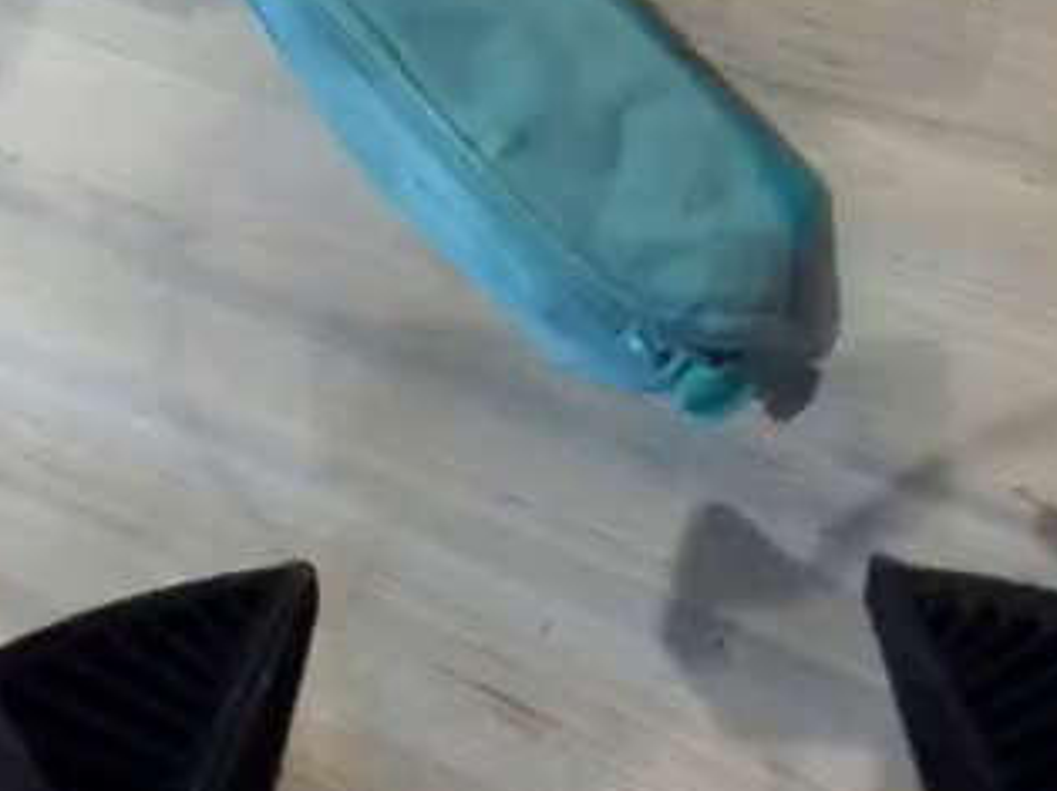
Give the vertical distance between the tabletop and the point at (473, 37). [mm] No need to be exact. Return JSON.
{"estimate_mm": 78}
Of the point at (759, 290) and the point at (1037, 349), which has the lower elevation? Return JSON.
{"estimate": "point at (1037, 349)"}
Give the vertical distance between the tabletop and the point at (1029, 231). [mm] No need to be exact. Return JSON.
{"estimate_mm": 0}
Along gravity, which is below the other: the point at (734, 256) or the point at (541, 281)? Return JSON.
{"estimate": "point at (734, 256)"}
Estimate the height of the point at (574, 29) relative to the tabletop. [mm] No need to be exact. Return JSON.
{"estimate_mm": 55}
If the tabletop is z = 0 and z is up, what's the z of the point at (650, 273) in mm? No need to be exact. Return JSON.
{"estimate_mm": 77}
